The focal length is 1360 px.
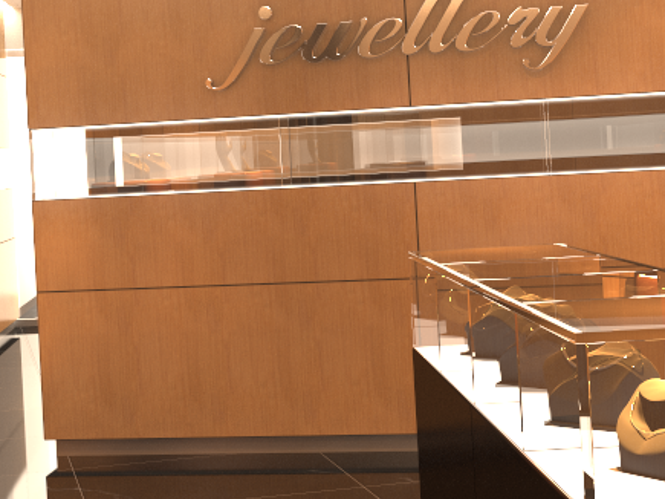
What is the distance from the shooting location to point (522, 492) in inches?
138

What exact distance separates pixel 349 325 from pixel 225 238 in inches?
32.4

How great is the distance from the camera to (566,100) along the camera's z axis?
7206 mm

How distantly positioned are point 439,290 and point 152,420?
331 centimetres

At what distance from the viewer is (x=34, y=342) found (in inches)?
501

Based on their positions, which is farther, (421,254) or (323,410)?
(323,410)

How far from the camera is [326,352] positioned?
24.4 ft

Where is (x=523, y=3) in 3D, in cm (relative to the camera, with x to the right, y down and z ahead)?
(101, -130, 718)

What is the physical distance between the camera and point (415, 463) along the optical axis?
7198 mm

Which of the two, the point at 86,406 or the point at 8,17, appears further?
the point at 8,17

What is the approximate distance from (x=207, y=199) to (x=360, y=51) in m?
1.17

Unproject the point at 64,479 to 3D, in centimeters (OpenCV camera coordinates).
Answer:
(-140, 120, 711)

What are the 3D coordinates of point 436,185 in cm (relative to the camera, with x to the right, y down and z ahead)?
(55, -34, 730)

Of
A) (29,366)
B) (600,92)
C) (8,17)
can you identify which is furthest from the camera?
(8,17)

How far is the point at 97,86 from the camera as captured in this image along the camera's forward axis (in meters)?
7.45

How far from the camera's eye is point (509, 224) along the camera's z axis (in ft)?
23.9

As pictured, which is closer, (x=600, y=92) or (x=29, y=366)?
(x=600, y=92)

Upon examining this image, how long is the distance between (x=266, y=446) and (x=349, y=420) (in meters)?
0.49

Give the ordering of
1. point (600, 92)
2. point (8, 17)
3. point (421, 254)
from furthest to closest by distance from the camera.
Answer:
point (8, 17) → point (600, 92) → point (421, 254)

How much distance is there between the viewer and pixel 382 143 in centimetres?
732

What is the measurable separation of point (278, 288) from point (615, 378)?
4.61 metres

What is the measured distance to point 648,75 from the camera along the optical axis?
23.4ft

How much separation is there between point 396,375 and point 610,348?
4.53 metres
